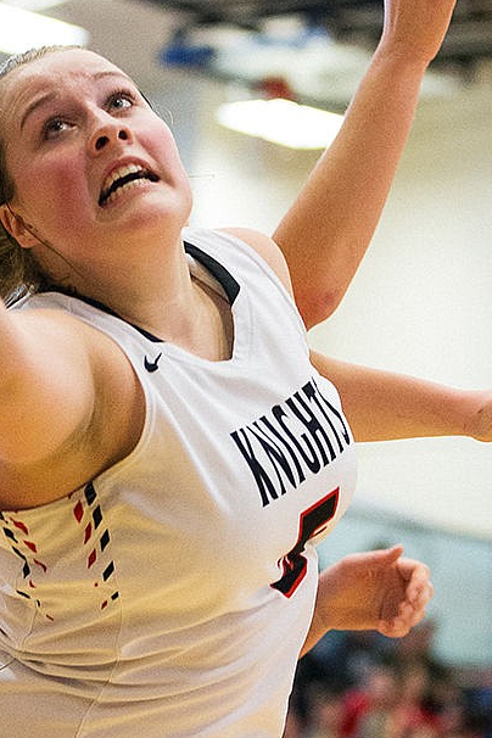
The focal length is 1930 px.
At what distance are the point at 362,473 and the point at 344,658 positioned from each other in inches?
213

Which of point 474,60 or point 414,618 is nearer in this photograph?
point 414,618

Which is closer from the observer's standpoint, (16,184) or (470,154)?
(16,184)

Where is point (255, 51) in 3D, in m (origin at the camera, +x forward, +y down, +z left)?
(16.60, -2.72, -0.08)

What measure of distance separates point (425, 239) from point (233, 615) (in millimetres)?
16076

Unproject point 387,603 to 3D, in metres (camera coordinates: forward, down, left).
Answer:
(3.24, 0.39, -0.24)

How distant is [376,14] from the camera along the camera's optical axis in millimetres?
14390

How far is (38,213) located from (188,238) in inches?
15.0

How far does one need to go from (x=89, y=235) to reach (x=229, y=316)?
298mm

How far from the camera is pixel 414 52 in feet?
10.3

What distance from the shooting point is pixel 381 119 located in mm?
3161

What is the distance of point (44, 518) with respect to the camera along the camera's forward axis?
7.89ft

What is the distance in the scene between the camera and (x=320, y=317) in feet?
11.0

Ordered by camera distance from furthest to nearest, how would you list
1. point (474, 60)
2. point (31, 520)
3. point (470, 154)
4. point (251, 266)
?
1. point (470, 154)
2. point (474, 60)
3. point (251, 266)
4. point (31, 520)

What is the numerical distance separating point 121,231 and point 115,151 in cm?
11

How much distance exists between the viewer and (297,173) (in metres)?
18.1

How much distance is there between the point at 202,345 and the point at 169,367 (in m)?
0.19

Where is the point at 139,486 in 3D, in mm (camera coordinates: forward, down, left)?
(2417, 148, 134)

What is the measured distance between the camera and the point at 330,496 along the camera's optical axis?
2.66 meters

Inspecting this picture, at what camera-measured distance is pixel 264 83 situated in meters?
16.5

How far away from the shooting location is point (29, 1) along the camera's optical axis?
15542 mm

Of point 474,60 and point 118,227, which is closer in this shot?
point 118,227

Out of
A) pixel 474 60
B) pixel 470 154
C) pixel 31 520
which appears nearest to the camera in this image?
pixel 31 520
